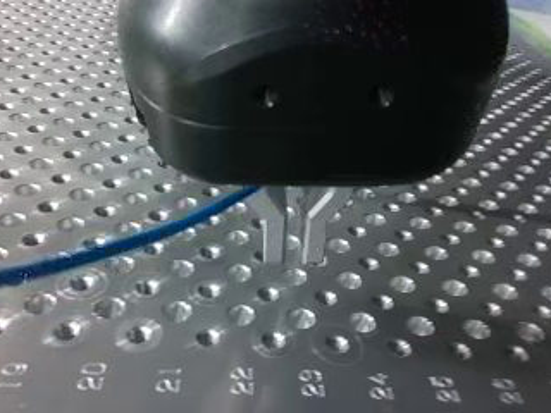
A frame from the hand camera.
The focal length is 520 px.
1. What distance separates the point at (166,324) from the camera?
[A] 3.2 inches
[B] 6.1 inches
B
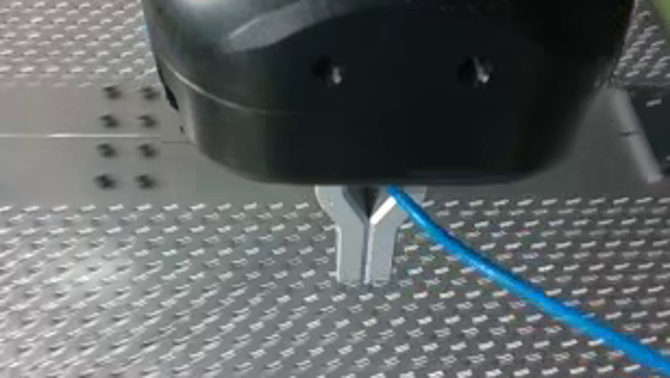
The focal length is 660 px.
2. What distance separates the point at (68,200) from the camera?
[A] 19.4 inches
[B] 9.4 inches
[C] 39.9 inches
A
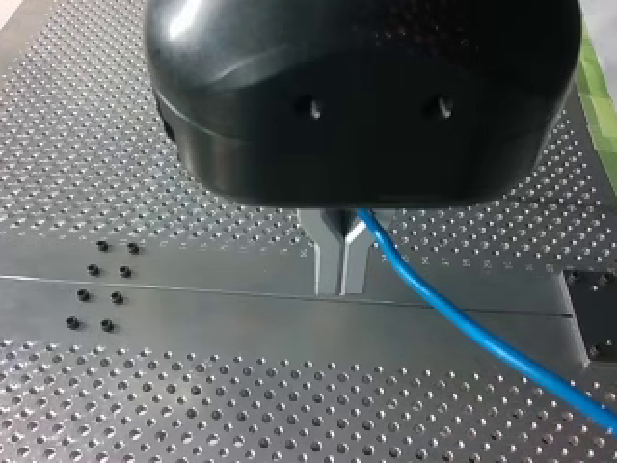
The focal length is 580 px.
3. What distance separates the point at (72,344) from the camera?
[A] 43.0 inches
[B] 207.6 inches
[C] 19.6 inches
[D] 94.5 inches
C
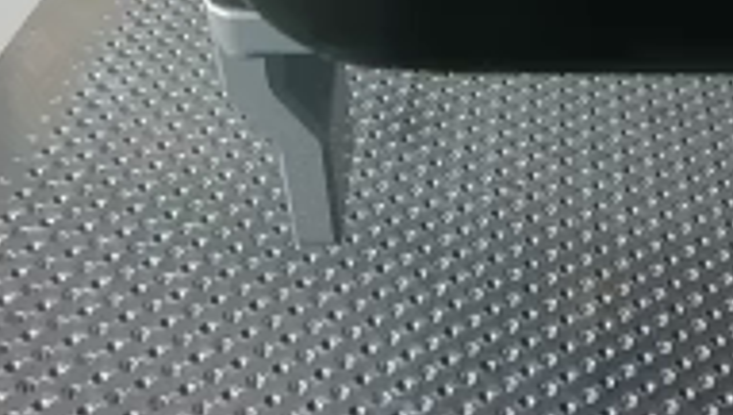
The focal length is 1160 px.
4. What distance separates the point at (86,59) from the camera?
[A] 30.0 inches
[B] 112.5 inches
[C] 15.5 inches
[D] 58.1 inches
A
